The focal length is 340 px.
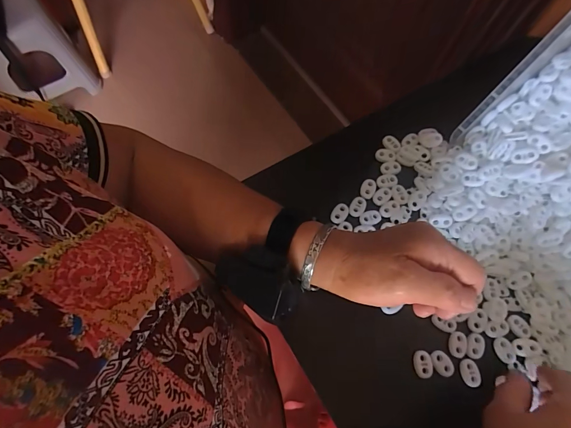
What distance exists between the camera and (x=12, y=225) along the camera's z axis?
0.169 metres

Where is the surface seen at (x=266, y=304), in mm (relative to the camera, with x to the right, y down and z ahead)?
(-13, 62, 233)

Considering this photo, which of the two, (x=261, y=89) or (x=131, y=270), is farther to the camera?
(x=261, y=89)

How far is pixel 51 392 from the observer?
0.148 metres

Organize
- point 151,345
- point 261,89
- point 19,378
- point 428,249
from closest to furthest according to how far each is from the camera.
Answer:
point 19,378
point 151,345
point 428,249
point 261,89

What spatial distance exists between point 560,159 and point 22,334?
420mm

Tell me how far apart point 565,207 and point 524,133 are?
79 mm

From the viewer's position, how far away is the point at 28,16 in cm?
108.2

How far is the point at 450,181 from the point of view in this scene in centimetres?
35.3

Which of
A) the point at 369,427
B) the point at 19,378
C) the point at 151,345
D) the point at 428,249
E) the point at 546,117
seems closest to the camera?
the point at 19,378

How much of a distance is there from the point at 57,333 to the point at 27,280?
0.030 m

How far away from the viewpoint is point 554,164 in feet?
1.049

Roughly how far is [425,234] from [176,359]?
0.591 ft

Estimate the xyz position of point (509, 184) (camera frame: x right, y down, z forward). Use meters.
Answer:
(0.223, -0.030, 0.342)

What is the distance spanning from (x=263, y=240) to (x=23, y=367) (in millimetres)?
159

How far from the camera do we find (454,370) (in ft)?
0.988

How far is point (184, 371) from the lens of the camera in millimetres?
204

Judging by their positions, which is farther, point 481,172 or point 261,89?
point 261,89

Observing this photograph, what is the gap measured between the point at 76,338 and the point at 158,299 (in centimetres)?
5.4

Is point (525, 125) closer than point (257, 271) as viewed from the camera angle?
No

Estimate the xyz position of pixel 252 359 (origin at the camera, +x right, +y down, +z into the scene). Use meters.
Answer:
(-0.032, 0.141, 0.329)

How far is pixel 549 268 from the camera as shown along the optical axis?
0.321m

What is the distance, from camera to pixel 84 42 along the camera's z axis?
1174 millimetres
